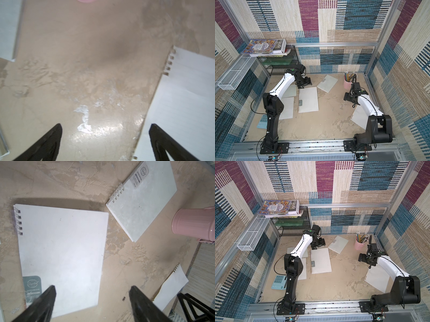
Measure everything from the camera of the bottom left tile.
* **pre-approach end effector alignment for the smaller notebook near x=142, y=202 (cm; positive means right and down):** [+13.7, -5.9]
